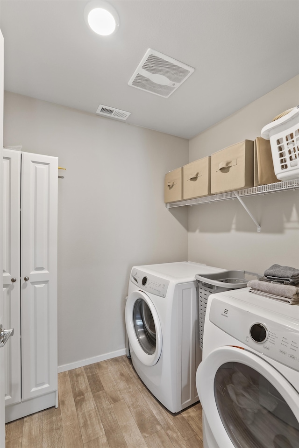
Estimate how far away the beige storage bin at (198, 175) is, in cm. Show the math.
Opposite edges: (197, 160), (196, 198)
Physical size ≈ 34.2 cm
Size in pixels = sqrt((197 - 196)^2 + (198 - 160)^2) = 38 px
Focal length ≈ 230 px
Depth = focal length * physical size / size in pixels = 230 * 34.2 / 38 = 207.0 cm
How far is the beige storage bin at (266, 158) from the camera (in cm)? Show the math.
Opposite edges: (257, 137), (267, 184)
Physical size ≈ 32.0 cm
Size in pixels = sqrt((267 - 257)^2 + (184 - 137)^2) = 48 px
Depth = focal length * physical size / size in pixels = 230 * 32.0 / 48 = 153.3 cm
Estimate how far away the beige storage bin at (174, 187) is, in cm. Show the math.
Opposite edges: (173, 169), (173, 202)
Physical size ≈ 34.9 cm
Size in pixels = 202 - 169 = 33 px
Depth = focal length * physical size / size in pixels = 230 * 34.9 / 33 = 243.2 cm
